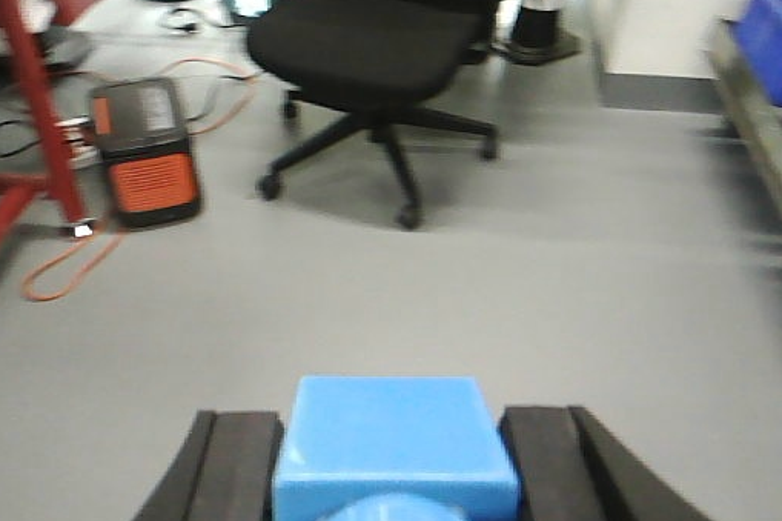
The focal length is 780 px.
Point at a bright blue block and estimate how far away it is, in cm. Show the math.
Location: (366, 437)
Edge pixels: (274, 475), (515, 475)
Size in pixels = 515 − 274 = 241 px
Physical size ≈ 2.9 cm
Depth = focal length × physical size ÷ size in pixels = 780 × 2.9 ÷ 241 = 9.4 cm
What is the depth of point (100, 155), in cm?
171.5
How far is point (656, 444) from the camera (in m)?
1.45
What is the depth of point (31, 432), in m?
1.42
